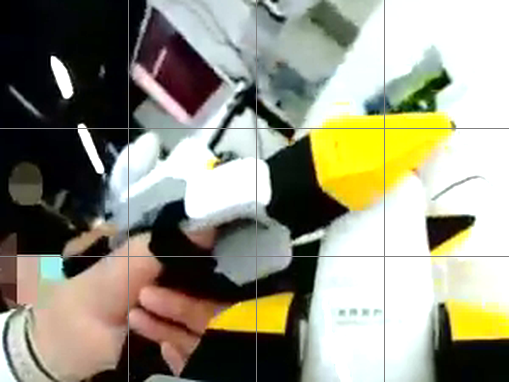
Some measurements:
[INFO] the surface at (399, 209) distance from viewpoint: 117 mm.
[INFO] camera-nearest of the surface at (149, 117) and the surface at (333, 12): The surface at (333, 12).
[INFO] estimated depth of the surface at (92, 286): 167 mm.
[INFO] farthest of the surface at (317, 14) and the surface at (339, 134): The surface at (317, 14).
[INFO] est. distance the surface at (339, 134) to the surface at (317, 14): 3848 mm.
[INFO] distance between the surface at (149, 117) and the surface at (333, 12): 2769 mm.
